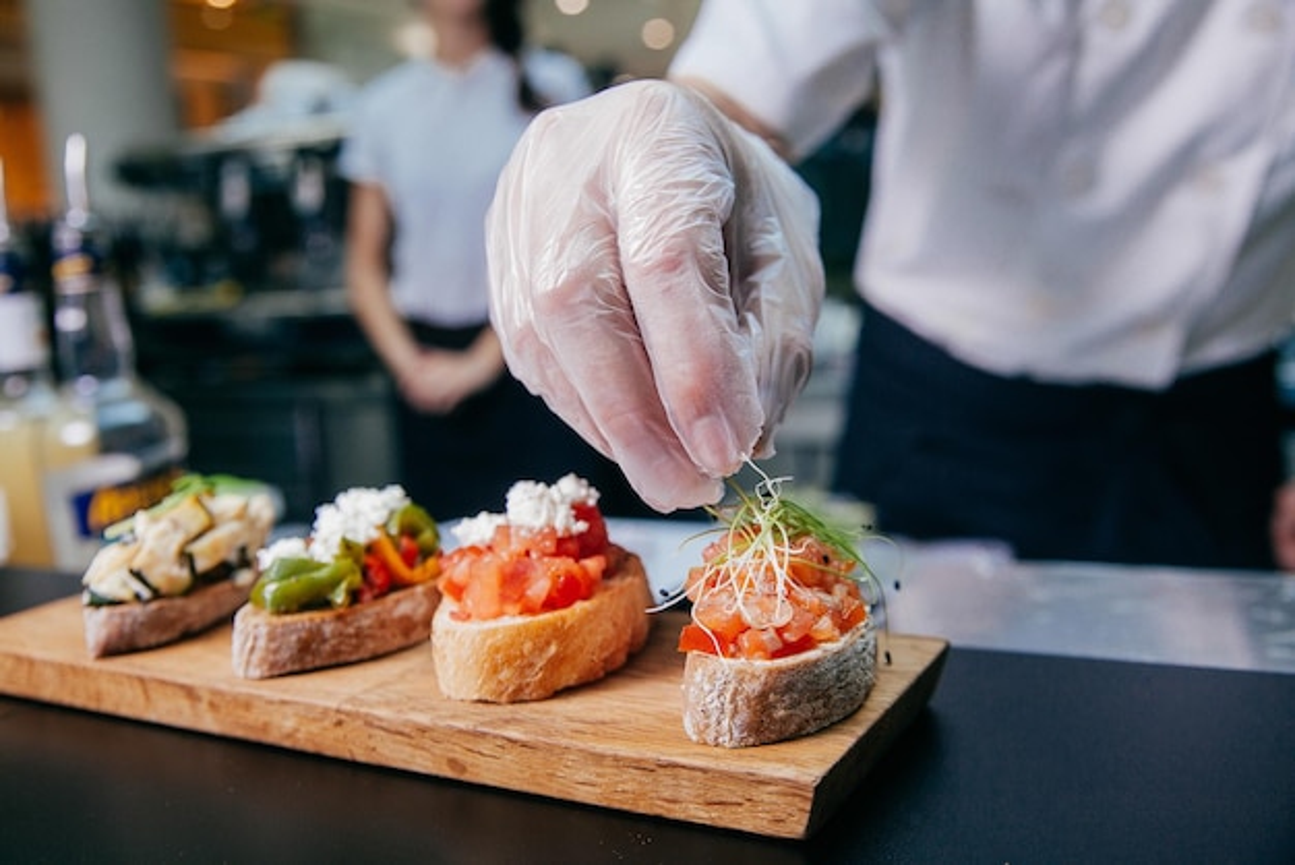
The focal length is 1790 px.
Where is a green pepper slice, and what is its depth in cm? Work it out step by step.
Position in the image: (307, 584)
Opposite edges: (253, 592), (363, 578)
Size in the image = √((363 - 253)² + (592 - 578)²) = 111 px
Real size ≈ 4.2 cm
Distance = focal length × real size / size in the image = 1790 × 4.2 / 111 = 67.7 cm
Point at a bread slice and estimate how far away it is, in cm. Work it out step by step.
Position in the image: (545, 642)
Opposite edges: (437, 675), (650, 605)
Size in the image = √((650 - 437)² + (675 - 605)²) = 224 px
Real size ≈ 7.9 cm
Distance = focal length × real size / size in the image = 1790 × 7.9 / 224 = 63.1 cm
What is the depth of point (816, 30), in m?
0.801
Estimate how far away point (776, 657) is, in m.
0.592
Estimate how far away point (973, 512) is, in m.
0.974
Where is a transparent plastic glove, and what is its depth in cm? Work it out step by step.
Position in the image: (656, 284)
Opposite edges: (603, 94), (714, 499)
Size in the image = √((714 - 603)² + (499 - 94)²) = 420 px
Real size ≈ 14.2 cm
Distance = focal length × real size / size in the image = 1790 × 14.2 / 420 = 60.5 cm
